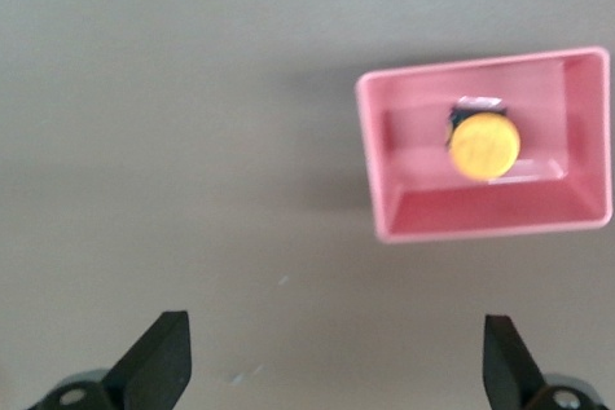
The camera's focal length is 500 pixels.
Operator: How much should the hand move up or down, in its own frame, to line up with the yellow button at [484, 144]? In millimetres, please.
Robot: Up: 46 mm
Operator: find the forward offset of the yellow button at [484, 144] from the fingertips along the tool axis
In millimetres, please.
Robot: 131 mm
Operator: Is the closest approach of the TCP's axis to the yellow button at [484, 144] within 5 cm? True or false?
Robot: False
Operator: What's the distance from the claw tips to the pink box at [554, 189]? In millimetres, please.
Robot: 245 mm
